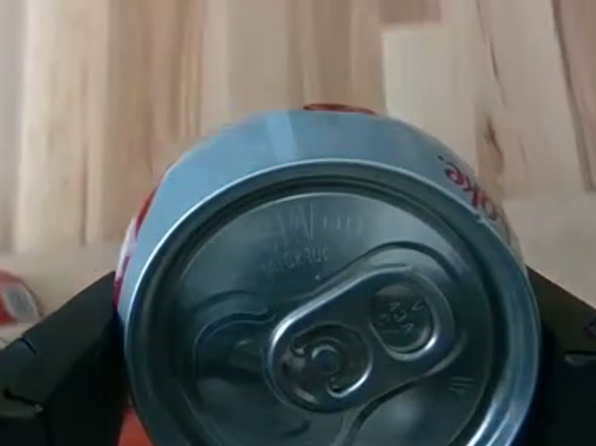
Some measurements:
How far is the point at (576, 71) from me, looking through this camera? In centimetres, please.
30.4 cm

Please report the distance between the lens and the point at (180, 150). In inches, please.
12.3 in

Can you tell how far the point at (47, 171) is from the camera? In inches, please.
12.5 in

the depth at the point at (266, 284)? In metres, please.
0.078 m

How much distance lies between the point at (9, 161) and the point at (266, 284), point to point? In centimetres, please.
30.3 cm

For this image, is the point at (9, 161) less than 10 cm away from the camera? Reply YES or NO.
NO

